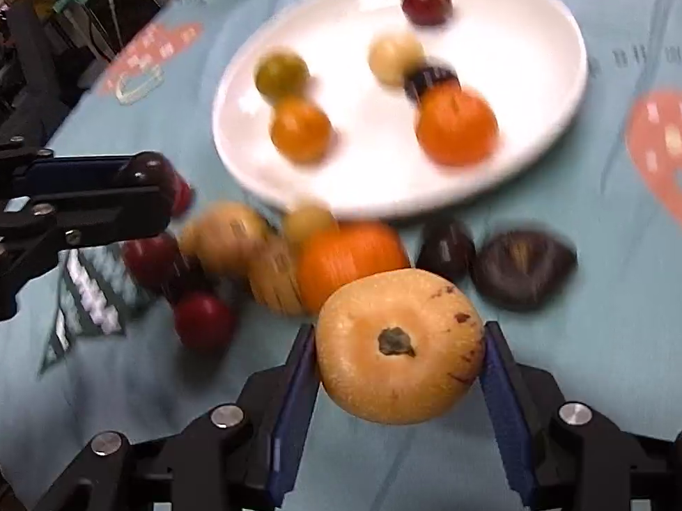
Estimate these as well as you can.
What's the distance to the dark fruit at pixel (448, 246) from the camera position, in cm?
Roughly 19.6 cm from the viewpoint.

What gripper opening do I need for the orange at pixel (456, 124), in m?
Looks like 0.043 m.

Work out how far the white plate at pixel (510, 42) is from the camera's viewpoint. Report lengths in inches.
The depth is 11.1 in.

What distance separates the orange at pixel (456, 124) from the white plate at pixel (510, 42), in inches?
4.6 in

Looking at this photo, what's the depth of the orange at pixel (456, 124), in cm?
Around 21.3 cm.

